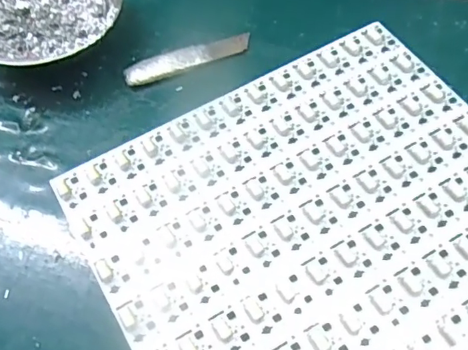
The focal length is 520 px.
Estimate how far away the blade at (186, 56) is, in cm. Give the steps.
Edge pixels: (124, 79), (249, 39)
Physical size ≈ 10.5 cm
Size in the image = √((249 - 124)² + (79 - 39)²) = 131 px
Depth = focal length × physical size / size in the image = 520 × 10.5 / 131 = 41.7 cm
